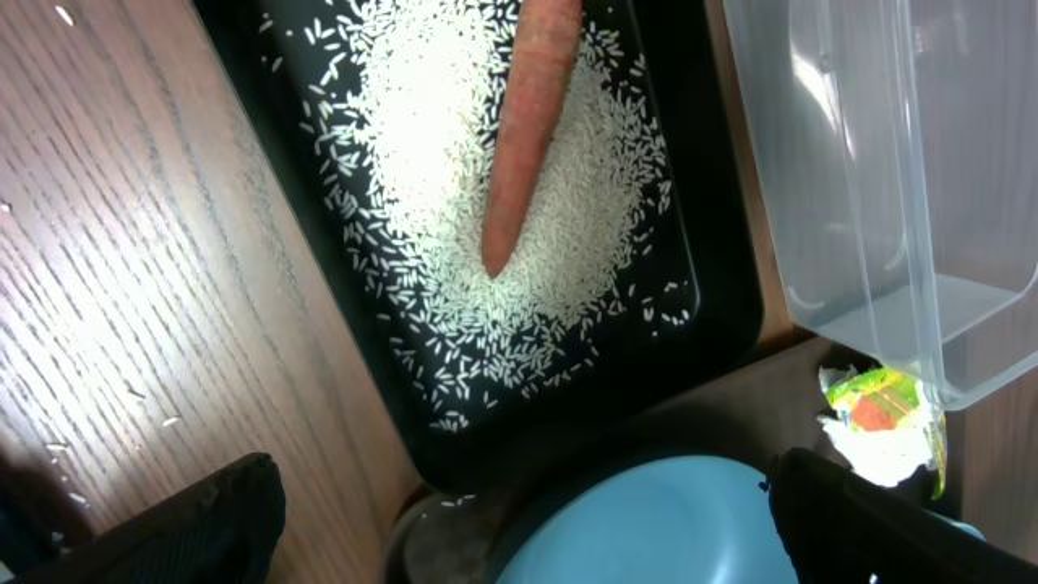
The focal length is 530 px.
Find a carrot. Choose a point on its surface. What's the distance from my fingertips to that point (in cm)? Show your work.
Where the fingertips would meet: pixel (518, 479), depth ≈ 9.5 cm
Carrot: pixel (545, 46), depth ≈ 21.5 cm
Ahead = object depth - fingertip depth = 21.5 - 9.5 = 12.0 cm
Right of the fingertips ≈ 1.0 cm
Down from the fingertips ≈ -13.5 cm
Straight-line distance = sqrt(ahead^2 + right^2 + down^2) = sqrt(12.0^2 + 1.0^2 + (-13.5)^2) = 18.1 cm
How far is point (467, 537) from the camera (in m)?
0.295
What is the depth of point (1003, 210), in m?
0.300
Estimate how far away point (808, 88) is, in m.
0.238
